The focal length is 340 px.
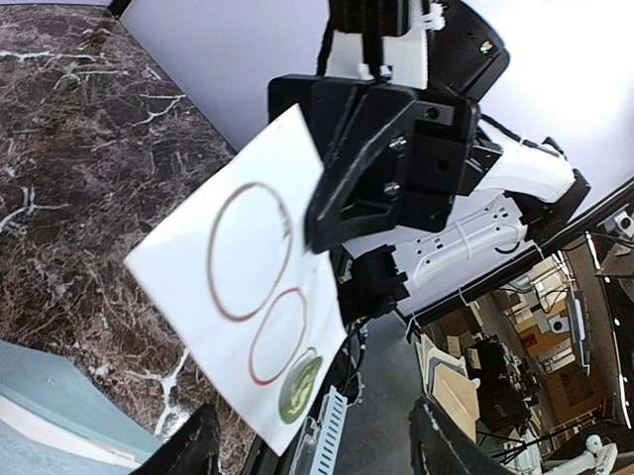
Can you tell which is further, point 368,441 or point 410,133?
point 368,441

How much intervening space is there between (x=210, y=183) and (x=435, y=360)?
2.737 feet

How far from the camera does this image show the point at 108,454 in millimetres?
199

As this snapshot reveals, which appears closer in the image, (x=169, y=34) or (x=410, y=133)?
(x=410, y=133)

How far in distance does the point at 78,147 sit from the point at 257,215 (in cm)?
37.7

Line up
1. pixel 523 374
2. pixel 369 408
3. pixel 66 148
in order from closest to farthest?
pixel 66 148 < pixel 369 408 < pixel 523 374

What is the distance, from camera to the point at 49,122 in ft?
1.006

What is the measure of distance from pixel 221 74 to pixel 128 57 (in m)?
0.193

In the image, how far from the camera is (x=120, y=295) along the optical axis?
0.963ft

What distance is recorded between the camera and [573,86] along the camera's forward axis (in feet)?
1.501

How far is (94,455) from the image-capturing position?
190 mm

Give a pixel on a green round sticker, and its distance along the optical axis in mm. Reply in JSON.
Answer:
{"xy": [299, 389], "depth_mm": 119}

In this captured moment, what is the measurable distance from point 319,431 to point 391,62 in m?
0.410

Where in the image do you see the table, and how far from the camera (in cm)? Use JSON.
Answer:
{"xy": [89, 168], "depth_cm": 33.2}

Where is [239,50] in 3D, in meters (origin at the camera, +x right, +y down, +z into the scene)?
(-0.135, -0.367, 0.586)

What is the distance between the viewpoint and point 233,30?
569 millimetres

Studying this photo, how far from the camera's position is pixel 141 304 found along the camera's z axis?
0.308 metres

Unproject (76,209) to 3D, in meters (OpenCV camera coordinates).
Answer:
(-0.241, -0.031, 0.296)

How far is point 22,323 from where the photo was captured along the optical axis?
20.2 cm
